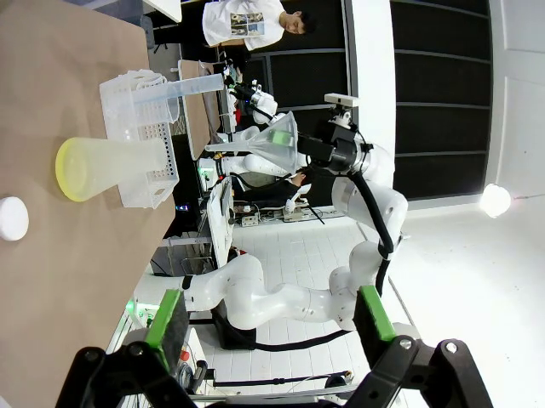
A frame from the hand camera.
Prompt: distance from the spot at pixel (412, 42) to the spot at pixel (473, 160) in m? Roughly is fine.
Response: 2.5 m

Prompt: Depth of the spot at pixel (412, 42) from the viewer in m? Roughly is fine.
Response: 4.0 m

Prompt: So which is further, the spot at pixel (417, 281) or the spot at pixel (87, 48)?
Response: the spot at pixel (417, 281)

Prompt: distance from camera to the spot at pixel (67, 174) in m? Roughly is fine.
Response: 0.4 m

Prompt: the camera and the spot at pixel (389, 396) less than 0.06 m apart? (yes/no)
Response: no

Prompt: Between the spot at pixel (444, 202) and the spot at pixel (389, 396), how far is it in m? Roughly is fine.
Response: 6.0 m

